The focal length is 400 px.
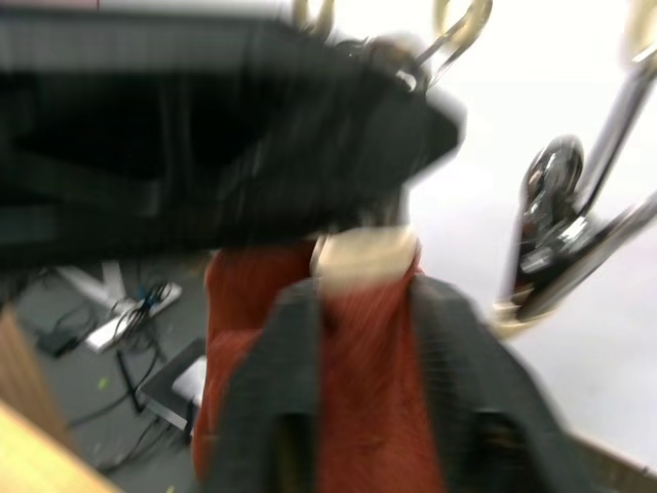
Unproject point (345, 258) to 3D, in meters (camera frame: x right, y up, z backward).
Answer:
(0.003, -0.003, -0.095)

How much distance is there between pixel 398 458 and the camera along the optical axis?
0.095 meters

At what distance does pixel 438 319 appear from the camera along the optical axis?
78mm

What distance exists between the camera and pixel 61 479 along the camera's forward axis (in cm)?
23.9

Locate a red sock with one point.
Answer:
(355, 390)

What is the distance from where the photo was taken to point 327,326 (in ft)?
0.302

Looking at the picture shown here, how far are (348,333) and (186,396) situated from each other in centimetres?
91.2

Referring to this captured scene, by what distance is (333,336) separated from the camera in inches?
3.63

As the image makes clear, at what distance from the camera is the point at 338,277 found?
0.303ft

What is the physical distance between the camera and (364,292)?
3.61 inches

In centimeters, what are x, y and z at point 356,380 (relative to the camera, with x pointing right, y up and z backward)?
(0.6, -3.2, -9.4)

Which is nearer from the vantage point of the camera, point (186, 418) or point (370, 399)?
point (370, 399)

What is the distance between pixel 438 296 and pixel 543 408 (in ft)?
0.095

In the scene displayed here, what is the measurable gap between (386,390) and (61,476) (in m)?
0.254

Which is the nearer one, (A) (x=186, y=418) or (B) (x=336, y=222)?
(B) (x=336, y=222)

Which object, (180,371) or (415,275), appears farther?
(180,371)

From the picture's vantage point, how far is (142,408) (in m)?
0.880
